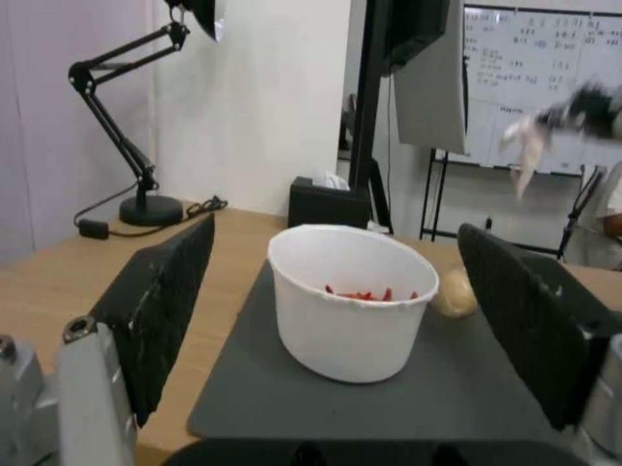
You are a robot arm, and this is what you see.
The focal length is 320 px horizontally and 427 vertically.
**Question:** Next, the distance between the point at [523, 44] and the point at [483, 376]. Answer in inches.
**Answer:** 116.6

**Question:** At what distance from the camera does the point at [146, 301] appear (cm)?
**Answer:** 7.9

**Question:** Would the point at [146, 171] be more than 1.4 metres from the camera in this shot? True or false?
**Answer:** false

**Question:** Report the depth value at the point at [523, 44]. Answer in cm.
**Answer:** 257.7

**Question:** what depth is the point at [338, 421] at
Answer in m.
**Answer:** 0.325

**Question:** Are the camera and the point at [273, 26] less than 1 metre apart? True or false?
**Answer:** true

